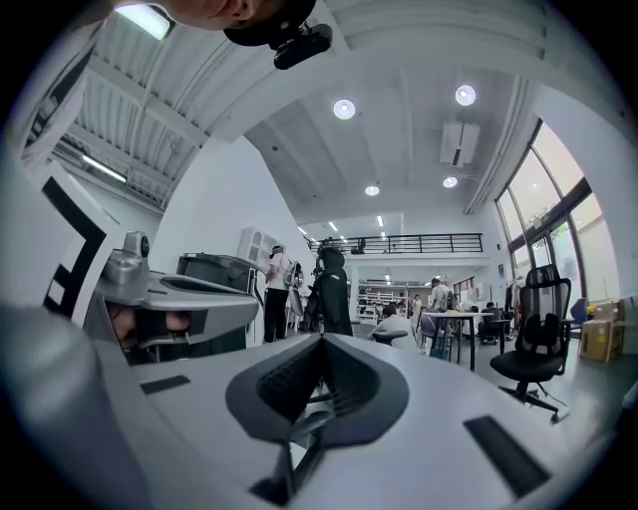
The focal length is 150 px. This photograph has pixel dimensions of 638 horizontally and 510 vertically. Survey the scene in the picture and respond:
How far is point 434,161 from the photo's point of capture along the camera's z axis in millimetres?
4006

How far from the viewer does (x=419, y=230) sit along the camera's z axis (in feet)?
17.850

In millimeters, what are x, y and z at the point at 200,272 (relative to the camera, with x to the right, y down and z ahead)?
(-886, 103, 933)

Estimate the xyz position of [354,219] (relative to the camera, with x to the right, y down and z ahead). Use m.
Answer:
(1.541, -1.822, 6.865)

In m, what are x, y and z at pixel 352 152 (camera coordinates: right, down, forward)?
(1.100, -3.773, 4.688)

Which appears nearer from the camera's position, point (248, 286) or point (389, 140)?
point (248, 286)

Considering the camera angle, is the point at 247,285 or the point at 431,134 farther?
the point at 431,134

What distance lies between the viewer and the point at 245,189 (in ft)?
7.803

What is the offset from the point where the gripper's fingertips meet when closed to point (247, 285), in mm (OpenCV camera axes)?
(-584, 163, 1022)

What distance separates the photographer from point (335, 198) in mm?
6756

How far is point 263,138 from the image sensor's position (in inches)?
165.50

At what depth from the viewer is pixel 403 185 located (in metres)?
5.416

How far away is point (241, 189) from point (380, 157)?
4807mm

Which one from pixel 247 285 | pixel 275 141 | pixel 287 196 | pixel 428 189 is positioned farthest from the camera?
pixel 287 196

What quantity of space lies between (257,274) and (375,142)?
541.4 cm

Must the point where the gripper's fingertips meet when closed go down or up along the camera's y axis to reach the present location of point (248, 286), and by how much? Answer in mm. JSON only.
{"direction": "down", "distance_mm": 173}

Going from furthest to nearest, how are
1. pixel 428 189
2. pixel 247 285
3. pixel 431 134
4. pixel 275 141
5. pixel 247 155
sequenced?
pixel 428 189 > pixel 275 141 > pixel 431 134 > pixel 247 155 > pixel 247 285

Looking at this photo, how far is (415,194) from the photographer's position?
5.388 m

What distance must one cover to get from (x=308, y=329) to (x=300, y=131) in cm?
597.3

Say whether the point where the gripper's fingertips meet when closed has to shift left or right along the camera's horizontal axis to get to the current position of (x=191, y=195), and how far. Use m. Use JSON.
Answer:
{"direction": "left", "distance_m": 1.382}

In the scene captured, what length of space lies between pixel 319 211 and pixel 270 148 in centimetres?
346.0

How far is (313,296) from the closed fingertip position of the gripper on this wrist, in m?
3.584

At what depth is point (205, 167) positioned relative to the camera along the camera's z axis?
1.356 m

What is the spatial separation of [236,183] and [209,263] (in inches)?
73.62

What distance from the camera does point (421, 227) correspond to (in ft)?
17.717

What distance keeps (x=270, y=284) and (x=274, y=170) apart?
5344 mm

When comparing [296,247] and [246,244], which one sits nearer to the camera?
[246,244]
